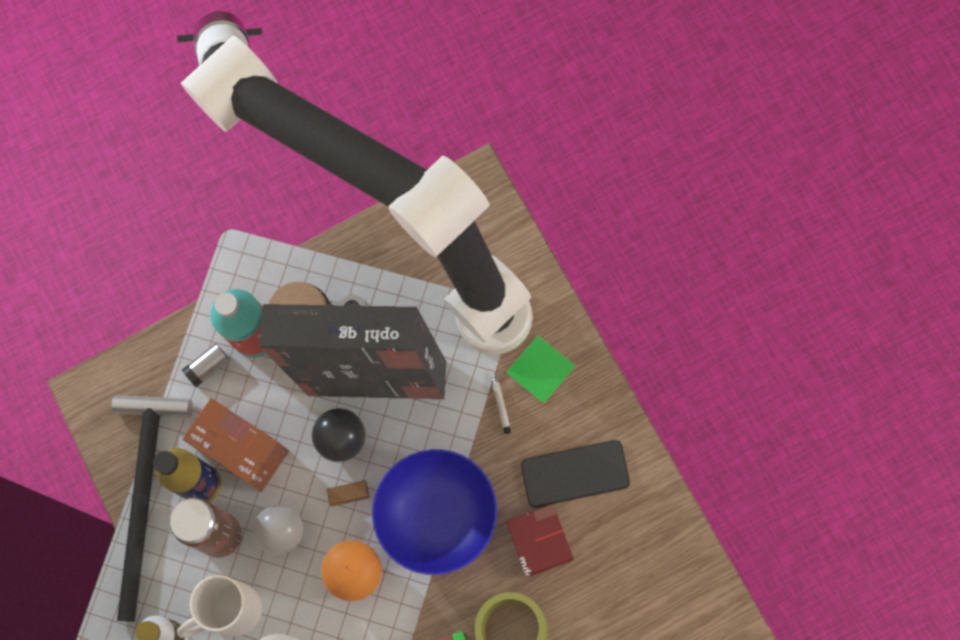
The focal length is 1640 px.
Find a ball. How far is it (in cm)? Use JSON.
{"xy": [338, 435], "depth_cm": 221.4}
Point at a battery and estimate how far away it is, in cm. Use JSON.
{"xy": [205, 365], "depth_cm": 230.4}
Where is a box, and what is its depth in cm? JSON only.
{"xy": [236, 444], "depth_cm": 223.1}
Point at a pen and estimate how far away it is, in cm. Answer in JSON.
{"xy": [501, 405], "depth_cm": 226.6}
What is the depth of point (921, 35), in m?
3.26
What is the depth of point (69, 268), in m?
3.33
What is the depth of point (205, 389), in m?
2.33
